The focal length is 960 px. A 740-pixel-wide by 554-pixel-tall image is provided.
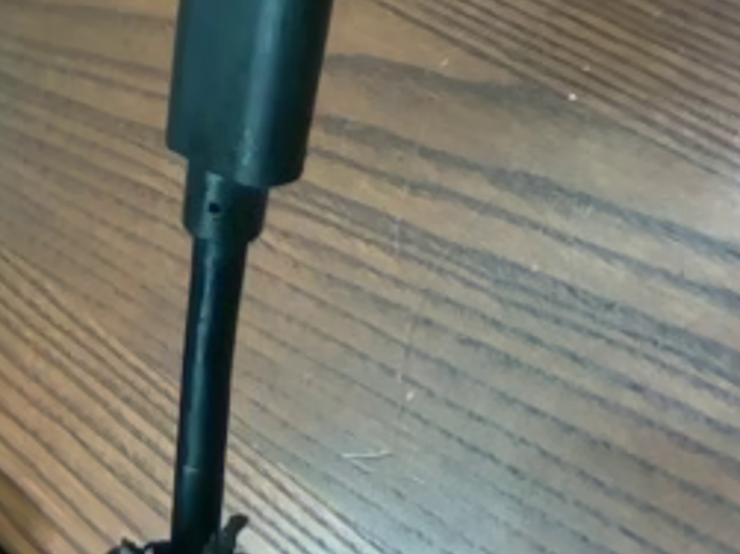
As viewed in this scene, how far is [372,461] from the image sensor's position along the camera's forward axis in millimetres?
255

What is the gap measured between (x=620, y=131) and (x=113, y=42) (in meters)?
0.15

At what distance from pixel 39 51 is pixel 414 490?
0.583ft

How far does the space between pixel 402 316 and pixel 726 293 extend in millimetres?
74

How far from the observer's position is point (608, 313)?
234 millimetres

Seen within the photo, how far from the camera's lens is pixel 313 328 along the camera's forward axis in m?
0.26

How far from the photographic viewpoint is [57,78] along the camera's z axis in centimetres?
29.2

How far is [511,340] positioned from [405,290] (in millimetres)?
29

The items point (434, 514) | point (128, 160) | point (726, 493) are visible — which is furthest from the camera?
point (128, 160)

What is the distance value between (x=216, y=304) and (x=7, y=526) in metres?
0.26

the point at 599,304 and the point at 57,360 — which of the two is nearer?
the point at 599,304

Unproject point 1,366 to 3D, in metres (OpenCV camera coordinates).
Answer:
(-0.121, 0.030, 0.301)

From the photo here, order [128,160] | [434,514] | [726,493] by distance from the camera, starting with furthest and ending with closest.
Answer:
[128,160] > [434,514] > [726,493]

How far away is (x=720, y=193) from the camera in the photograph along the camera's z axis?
22.5cm

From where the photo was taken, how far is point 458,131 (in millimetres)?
246

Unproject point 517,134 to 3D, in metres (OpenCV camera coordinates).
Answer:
(0.035, -0.035, 0.241)

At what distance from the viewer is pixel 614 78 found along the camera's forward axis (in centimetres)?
23.3

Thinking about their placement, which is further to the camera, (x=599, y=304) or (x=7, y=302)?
(x=7, y=302)

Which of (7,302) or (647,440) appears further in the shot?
(7,302)

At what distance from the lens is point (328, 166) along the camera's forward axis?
0.848ft

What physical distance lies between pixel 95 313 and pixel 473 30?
0.14m

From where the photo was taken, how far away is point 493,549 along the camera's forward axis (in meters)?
0.24

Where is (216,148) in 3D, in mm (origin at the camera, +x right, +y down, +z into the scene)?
(-13, -11, 80)
